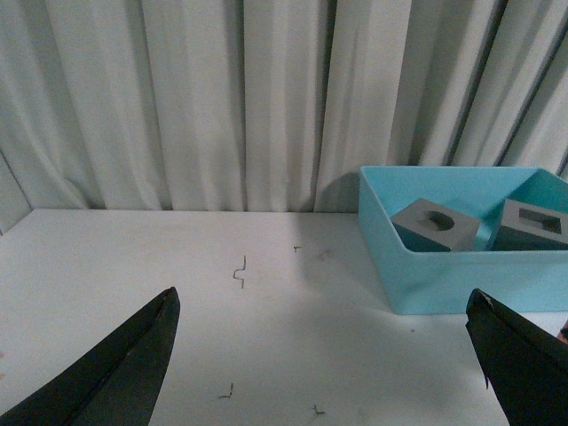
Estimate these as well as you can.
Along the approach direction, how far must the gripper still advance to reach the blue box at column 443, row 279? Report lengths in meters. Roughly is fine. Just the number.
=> 0.23
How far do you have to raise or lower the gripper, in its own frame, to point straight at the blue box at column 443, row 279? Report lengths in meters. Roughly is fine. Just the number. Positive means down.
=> 0.19
